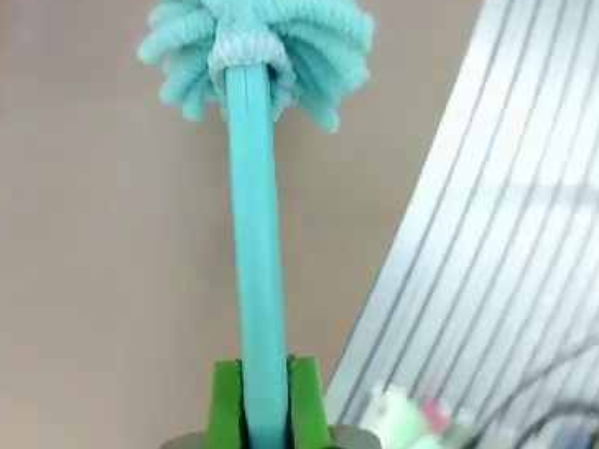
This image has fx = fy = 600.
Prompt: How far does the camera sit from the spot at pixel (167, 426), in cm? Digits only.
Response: 43.4

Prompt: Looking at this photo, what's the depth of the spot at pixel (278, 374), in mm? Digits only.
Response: 123

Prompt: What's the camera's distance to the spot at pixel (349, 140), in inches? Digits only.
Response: 16.5

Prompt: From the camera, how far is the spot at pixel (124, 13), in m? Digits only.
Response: 0.386

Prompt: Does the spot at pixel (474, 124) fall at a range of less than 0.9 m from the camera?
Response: Yes

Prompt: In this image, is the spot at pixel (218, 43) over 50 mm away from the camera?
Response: Yes

